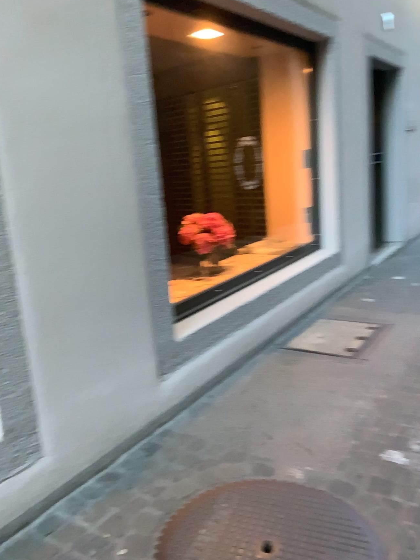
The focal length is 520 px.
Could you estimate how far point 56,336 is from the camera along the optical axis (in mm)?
1908

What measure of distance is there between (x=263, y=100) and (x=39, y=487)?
11.6 feet

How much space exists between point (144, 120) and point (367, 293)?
2867mm

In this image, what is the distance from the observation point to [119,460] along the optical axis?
217 cm

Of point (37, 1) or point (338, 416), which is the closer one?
point (37, 1)

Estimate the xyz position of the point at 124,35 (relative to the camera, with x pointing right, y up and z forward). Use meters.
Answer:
(-0.35, 1.01, 2.10)

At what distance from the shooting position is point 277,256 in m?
3.85

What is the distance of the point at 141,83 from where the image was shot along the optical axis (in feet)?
7.27

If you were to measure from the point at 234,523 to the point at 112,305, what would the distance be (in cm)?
94

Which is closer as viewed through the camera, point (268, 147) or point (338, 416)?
point (338, 416)

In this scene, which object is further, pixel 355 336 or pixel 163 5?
pixel 355 336

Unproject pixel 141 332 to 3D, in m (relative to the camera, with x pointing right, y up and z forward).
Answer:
(-0.30, -0.23, 2.31)

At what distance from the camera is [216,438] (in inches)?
91.4

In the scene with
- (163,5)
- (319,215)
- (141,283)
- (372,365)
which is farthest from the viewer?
(319,215)

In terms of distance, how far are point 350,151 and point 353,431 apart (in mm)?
2928

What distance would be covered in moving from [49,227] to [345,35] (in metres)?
3.40

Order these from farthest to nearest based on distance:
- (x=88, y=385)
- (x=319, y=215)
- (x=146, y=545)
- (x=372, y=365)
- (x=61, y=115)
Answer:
(x=319, y=215), (x=372, y=365), (x=88, y=385), (x=61, y=115), (x=146, y=545)

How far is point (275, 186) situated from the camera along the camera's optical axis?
453 cm

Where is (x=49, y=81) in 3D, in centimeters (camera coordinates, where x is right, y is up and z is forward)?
(-56, 69, 180)

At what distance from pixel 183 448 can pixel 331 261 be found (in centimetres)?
253

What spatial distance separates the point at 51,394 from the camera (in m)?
1.90

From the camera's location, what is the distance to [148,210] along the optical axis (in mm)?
2313

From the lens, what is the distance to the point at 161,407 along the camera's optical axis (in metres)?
2.45
